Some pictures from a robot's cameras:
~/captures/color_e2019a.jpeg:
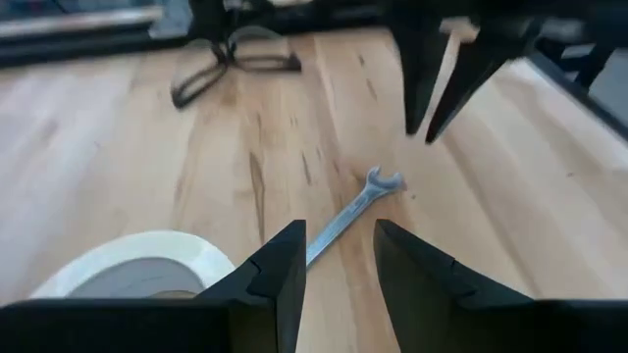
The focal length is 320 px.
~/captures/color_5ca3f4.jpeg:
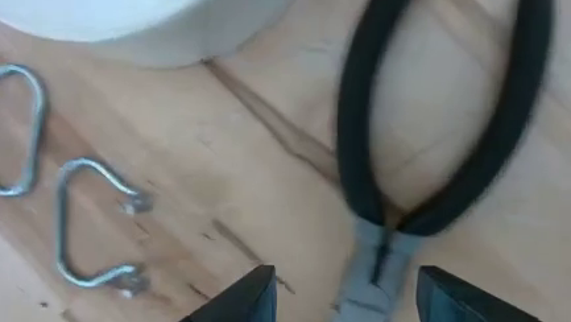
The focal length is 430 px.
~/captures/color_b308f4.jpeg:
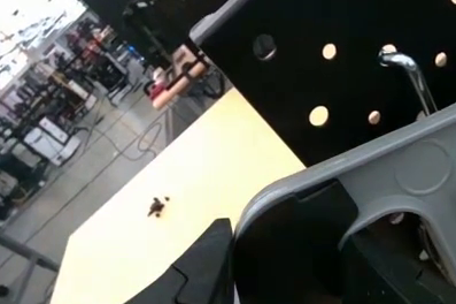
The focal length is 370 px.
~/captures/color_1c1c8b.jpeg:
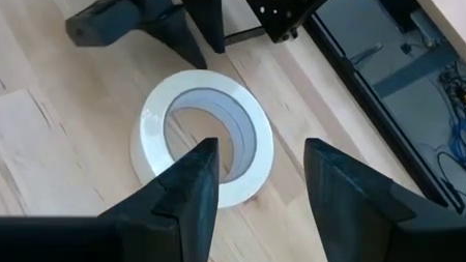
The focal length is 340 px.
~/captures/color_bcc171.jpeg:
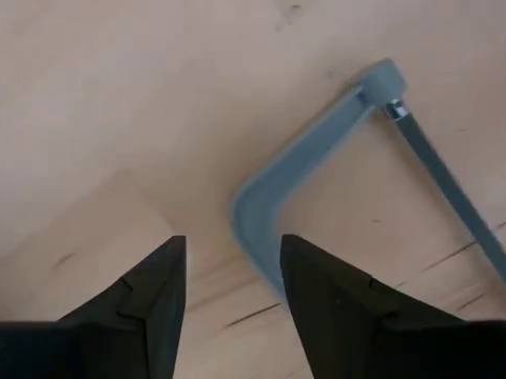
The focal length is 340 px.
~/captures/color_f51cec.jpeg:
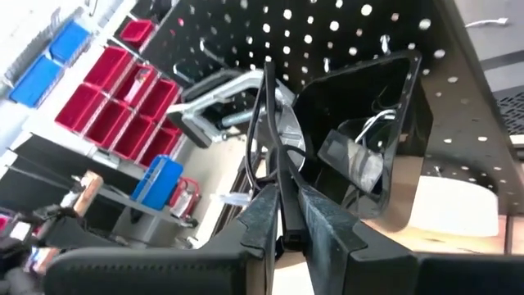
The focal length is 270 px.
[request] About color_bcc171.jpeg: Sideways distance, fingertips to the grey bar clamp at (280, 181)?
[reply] right: 18 mm
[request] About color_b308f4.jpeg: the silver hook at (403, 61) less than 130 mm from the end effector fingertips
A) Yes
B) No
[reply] A) Yes
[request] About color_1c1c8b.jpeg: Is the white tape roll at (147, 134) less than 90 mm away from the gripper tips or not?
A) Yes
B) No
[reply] B) No
